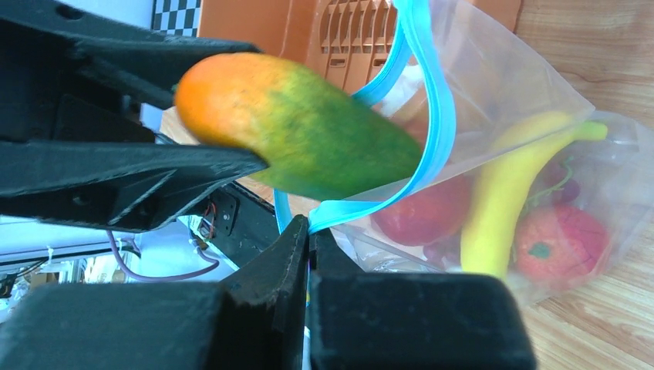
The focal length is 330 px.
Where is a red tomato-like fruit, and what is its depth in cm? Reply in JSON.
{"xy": [561, 237], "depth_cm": 26.5}
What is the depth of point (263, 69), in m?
0.138
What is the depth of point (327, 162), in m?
0.150
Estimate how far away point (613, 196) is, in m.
0.254
